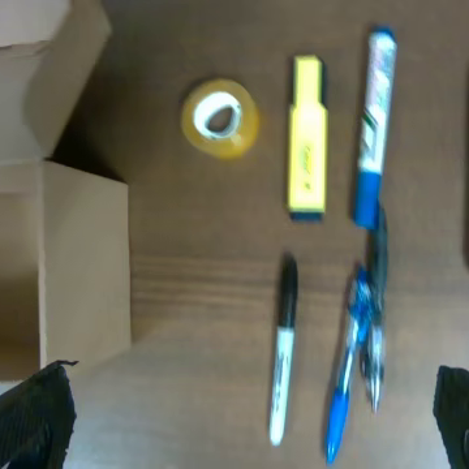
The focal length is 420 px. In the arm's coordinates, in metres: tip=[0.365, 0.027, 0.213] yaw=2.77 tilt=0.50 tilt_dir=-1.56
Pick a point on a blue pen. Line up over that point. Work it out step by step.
Blue pen: pixel (361, 291)
Spot straight below the gripper: (320, 289)
Error right in the image ≈ 0.029 m
Error up in the image ≈ 0.000 m
Image right, in the arm's axes = (cos(yaw), sin(yaw)) = (cos(2.77), sin(2.77)) = (-0.932, 0.363)
Image up, in the arm's axes = (-sin(yaw), cos(yaw)) = (-0.363, -0.932)
Move = error right · image right + error up · image up = 0.029 · (-0.932, 0.363) + 0.000 · (-0.363, -0.932) = (-0.027, 0.011) m
Goal = tip + move = (0.365, 0.027) + (-0.027, 0.011) = (0.338, 0.038) m
Distance to move = √((-0.027)² + 0.011²) = 0.029 m
Already lined up (within 0.02 m)? 0.029 ≥ 0.02, so no
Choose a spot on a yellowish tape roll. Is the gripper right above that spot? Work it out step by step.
Yellowish tape roll: pixel (219, 95)
Spot straight below the gripper: (320, 289)
Error right in the image ≈ -0.073 m
Error up in the image ≈ 0.144 m
Image right, in the arm's axes = (cos(yaw), sin(yaw)) = (cos(2.77), sin(2.77)) = (-0.932, 0.363)
Image up, in the arm's axes = (-sin(yaw), cos(yaw)) = (-0.363, -0.932)
Move = error right · image right + error up · image up = -0.073 · (-0.932, 0.363) + 0.144 · (-0.363, -0.932) = (0.016, -0.161) m
Goal = tip + move = (0.365, 0.027) + (0.016, -0.161) = (0.381, -0.134) m
Distance to move = √(0.016² + (-0.161)²) = 0.162 m
Lined up (within 0.02 m)? 0.162 ≥ 0.02, so no
